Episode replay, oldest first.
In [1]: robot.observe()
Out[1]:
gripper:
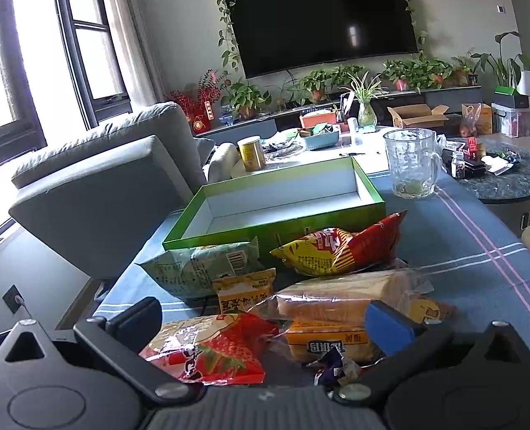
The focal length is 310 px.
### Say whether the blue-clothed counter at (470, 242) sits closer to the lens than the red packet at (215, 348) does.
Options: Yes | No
No

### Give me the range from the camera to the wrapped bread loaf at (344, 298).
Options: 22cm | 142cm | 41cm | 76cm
22cm

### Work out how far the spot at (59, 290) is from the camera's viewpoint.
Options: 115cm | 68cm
115cm

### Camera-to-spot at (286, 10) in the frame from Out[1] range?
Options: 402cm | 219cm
219cm

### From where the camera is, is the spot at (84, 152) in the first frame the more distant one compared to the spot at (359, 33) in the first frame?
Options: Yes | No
No

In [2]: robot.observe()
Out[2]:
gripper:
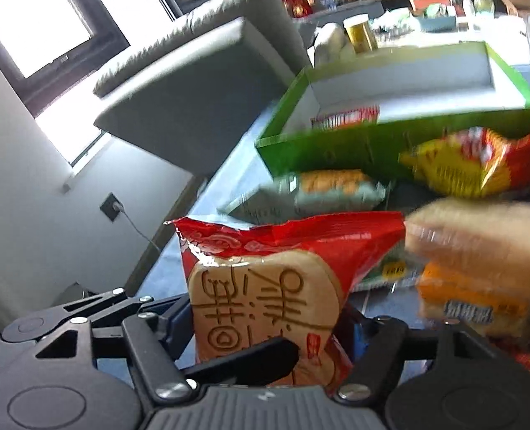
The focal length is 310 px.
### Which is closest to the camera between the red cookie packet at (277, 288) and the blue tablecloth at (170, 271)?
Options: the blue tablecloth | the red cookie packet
the red cookie packet

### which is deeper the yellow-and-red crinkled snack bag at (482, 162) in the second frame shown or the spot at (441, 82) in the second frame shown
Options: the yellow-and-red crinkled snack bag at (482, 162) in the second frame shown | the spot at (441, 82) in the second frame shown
the spot at (441, 82) in the second frame shown

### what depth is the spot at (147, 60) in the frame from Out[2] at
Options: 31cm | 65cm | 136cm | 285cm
65cm

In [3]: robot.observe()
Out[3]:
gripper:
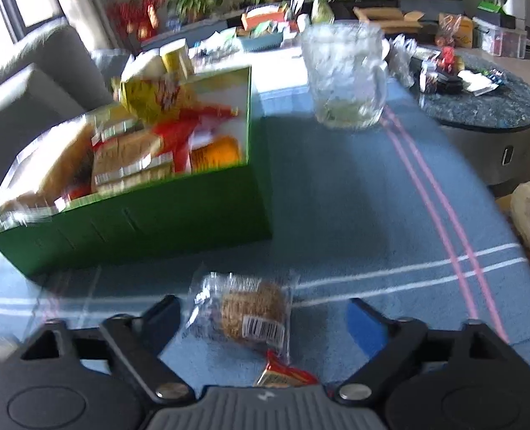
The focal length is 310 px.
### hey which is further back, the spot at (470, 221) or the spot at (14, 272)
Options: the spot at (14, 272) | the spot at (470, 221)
the spot at (14, 272)

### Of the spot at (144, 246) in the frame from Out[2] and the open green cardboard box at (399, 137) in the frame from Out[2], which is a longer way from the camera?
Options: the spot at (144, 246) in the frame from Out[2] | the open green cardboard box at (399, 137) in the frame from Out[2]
the spot at (144, 246) in the frame from Out[2]

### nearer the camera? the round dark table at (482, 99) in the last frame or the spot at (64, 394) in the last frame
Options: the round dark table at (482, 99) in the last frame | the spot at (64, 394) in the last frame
the spot at (64, 394) in the last frame

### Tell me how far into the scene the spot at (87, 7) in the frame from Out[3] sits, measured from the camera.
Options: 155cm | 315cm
155cm

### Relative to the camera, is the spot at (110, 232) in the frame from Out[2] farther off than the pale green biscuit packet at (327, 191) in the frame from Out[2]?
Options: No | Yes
Yes

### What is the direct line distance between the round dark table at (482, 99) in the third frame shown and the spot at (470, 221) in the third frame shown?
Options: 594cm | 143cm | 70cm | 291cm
70cm

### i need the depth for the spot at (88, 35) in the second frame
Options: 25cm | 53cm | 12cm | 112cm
112cm

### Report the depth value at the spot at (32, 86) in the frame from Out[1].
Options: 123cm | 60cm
123cm

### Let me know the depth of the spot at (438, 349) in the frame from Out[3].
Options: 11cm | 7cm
7cm

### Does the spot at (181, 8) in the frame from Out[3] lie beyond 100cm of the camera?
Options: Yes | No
Yes

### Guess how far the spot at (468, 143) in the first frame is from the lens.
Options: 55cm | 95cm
95cm

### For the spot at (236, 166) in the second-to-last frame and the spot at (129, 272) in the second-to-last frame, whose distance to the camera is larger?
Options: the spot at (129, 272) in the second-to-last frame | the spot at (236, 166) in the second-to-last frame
the spot at (129, 272) in the second-to-last frame

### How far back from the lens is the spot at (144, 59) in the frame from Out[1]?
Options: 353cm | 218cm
218cm

